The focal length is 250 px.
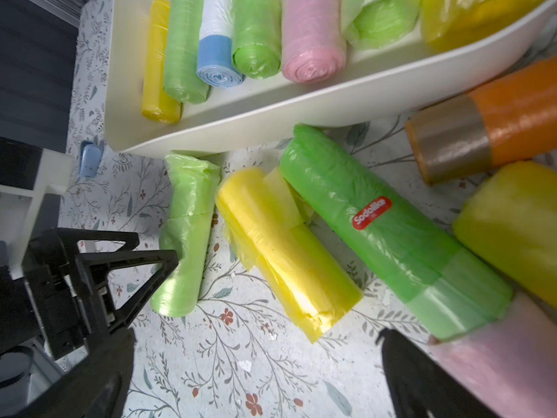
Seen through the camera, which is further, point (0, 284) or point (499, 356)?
point (0, 284)

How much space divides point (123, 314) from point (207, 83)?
9.01 inches

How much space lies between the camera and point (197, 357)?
27.1 cm

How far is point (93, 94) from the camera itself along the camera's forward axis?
45.4cm

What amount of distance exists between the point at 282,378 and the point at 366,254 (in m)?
0.136

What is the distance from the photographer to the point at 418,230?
14.8 centimetres

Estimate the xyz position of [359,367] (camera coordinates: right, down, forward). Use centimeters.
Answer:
(5.8, 10.8, 19.2)

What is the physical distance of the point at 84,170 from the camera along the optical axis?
410 mm

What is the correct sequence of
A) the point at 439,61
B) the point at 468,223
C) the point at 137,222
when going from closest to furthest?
the point at 439,61
the point at 468,223
the point at 137,222

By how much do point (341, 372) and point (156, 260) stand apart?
0.559 feet

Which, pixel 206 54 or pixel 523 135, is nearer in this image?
pixel 523 135

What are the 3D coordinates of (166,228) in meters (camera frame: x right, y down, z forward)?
(-0.113, 0.018, 0.244)

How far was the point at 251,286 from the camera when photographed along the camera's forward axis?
24.3 cm

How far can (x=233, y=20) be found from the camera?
0.697 ft

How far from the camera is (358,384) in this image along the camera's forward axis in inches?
7.54

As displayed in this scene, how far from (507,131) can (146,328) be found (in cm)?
38.8

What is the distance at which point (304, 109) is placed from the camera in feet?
0.513

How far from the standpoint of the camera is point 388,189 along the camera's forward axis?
0.539ft

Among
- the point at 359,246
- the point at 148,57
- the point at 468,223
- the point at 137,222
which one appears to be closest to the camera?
the point at 468,223

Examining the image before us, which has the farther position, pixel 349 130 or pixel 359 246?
pixel 349 130

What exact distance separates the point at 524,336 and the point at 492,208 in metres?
0.054

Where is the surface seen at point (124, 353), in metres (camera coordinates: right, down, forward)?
(-0.056, 0.048, 0.087)

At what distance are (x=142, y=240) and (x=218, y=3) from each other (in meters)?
0.283
